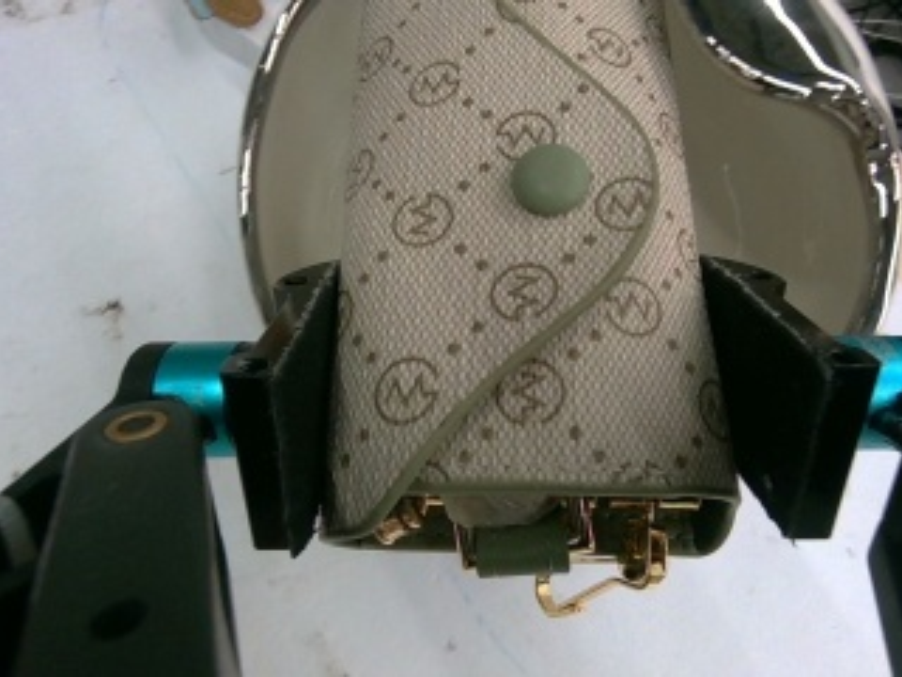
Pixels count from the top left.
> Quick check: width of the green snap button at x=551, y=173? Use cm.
1.2cm
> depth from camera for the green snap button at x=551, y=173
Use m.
0.094m
